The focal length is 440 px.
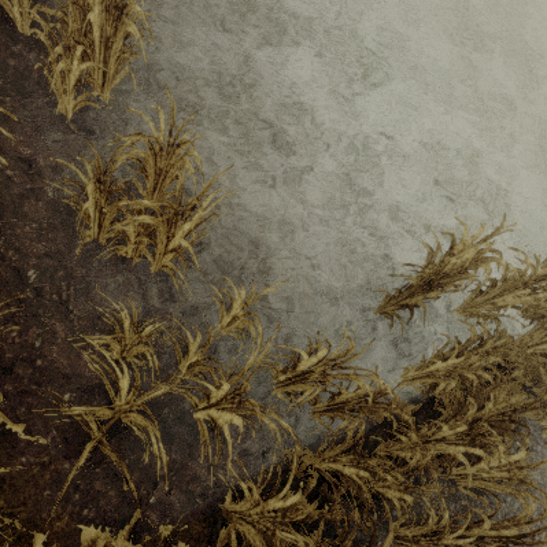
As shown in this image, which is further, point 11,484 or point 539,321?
point 539,321

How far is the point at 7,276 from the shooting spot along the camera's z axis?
14.7 ft

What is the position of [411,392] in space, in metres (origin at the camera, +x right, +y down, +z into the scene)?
(1.87, 1.59, 5.66)

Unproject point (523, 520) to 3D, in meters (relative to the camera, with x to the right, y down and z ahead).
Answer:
(2.16, 2.13, 3.56)

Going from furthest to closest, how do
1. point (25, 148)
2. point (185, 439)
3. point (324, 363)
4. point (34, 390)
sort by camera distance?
point (25, 148) → point (185, 439) → point (34, 390) → point (324, 363)

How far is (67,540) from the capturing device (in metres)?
3.96

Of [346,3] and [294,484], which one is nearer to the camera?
[294,484]

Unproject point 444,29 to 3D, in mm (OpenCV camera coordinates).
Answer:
(3679, -5195, 8954)

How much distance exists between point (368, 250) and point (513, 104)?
5885 mm

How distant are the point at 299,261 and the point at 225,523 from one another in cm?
305

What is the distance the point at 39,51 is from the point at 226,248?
3077 mm

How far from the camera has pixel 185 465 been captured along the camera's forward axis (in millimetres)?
4466

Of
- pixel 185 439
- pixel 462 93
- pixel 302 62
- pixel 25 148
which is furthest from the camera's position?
pixel 462 93

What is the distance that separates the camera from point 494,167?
26.4 feet

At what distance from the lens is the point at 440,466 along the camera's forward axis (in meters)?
4.93

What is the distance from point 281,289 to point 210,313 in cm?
95

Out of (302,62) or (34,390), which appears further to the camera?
(302,62)

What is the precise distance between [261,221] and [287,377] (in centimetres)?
219

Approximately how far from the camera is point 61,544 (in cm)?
394

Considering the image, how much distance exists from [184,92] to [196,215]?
2.76 m

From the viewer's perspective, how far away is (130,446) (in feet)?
14.3

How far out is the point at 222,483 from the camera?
4529mm

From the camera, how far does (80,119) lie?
17.4 ft
